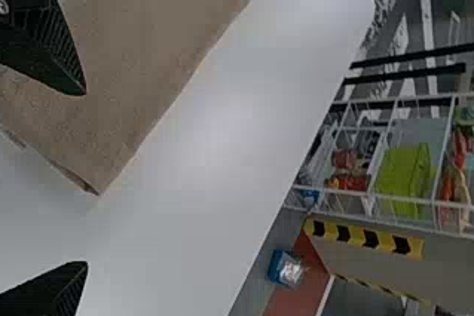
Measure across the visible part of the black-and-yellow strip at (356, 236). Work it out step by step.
Real size ≈ 80.8 cm
Endpoints: (303, 226), (423, 249)
Apparent size = √((423 - 303)² + (249 - 226)²) = 122 px
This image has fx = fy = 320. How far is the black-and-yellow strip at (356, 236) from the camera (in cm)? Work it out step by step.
Depth = focal length × real size / apparent size = 320 × 80.8 / 122 = 211.9 cm
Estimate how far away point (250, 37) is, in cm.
57.5
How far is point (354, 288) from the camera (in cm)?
353.3
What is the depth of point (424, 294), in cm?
235.0
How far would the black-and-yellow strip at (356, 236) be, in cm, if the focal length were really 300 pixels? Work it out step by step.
Depth = focal length × real size / apparent size = 300 × 80.8 / 122 = 198.7 cm
